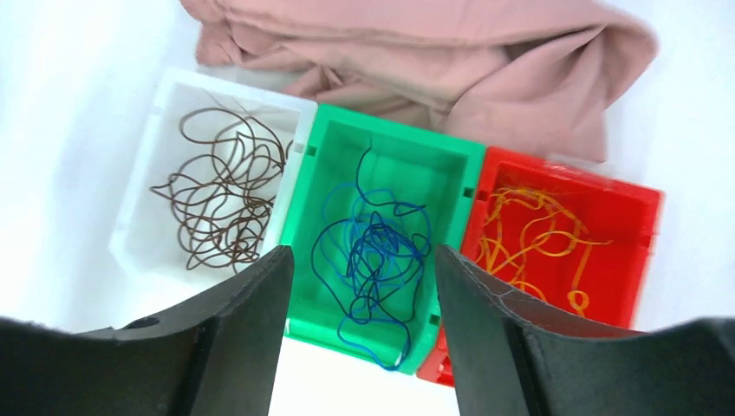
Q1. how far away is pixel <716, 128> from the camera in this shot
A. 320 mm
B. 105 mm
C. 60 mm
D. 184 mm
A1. A. 320 mm

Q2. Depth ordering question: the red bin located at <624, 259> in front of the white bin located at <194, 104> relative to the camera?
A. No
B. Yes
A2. B. Yes

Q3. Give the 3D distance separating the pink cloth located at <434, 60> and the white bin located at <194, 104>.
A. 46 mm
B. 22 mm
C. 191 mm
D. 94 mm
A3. C. 191 mm

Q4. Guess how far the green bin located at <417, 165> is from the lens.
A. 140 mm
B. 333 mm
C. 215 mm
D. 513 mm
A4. B. 333 mm

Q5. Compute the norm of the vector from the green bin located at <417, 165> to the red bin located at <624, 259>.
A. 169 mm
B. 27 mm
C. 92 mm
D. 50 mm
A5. A. 169 mm

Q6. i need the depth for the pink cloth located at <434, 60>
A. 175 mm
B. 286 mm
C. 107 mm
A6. B. 286 mm

